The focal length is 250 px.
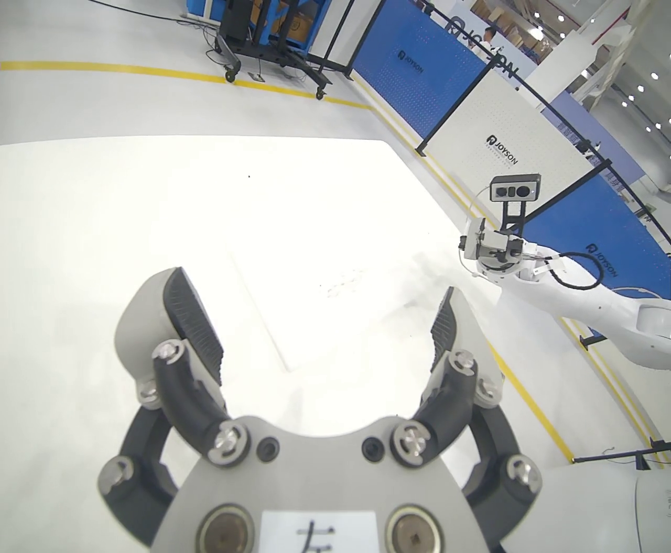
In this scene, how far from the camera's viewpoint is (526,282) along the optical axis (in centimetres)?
42.4

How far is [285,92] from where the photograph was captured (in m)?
2.119

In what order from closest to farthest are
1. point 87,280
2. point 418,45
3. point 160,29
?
point 87,280, point 160,29, point 418,45

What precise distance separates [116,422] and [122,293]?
0.118 metres

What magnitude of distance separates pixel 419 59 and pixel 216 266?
11.738ft

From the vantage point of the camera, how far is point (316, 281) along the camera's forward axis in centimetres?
37.5

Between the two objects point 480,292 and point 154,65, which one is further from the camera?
point 154,65

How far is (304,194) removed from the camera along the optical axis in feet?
1.517

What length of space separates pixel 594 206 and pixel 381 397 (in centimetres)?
334.0

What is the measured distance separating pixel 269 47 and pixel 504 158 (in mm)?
2571

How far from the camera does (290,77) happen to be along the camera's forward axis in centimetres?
232.5

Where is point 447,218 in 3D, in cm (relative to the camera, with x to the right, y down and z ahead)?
(37.5, -18.1, 76.2)

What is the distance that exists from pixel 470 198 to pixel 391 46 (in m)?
1.993

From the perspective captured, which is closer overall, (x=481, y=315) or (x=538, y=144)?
(x=481, y=315)

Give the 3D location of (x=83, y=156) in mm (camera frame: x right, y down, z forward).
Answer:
(-294, -147, 283)

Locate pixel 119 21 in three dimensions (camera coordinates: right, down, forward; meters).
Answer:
(-1.443, -1.791, 1.527)

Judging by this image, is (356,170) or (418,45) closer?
(356,170)

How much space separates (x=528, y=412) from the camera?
5.415ft

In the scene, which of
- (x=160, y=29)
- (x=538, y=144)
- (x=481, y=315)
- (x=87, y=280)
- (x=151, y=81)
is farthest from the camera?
(x=538, y=144)

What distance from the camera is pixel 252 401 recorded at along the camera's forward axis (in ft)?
0.851

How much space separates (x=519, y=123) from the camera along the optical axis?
7.796ft

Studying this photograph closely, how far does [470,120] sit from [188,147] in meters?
3.248

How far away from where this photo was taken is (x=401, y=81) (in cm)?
287.0
